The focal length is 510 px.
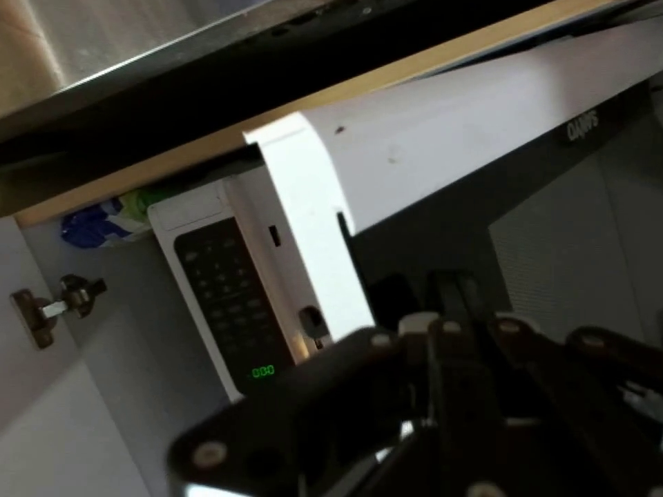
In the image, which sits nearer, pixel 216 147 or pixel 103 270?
pixel 216 147

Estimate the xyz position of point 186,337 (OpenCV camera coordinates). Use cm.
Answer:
(-20.8, 12.8, 74.4)

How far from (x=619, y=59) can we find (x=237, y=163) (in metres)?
0.370

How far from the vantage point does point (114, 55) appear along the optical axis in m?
0.353

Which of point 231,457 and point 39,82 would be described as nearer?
point 231,457

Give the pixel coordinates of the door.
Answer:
[436,159]

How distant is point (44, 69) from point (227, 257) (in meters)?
0.242

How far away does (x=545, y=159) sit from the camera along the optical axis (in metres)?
0.254

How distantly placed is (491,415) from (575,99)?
245 millimetres

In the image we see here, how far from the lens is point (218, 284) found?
0.554 meters

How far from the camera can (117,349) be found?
1.990ft

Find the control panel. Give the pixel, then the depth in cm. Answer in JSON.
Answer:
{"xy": [231, 304], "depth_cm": 55.7}

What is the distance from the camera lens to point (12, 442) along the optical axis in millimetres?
452

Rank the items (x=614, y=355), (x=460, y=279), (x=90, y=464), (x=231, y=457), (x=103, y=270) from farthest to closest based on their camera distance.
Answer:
1. (x=103, y=270)
2. (x=90, y=464)
3. (x=460, y=279)
4. (x=614, y=355)
5. (x=231, y=457)

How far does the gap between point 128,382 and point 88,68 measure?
1.251 feet

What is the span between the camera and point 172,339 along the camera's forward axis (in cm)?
70.9

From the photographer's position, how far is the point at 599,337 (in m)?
0.118

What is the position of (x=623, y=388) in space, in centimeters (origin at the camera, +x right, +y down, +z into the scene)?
(6.7, 3.2, 11.3)

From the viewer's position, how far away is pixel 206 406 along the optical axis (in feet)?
2.412
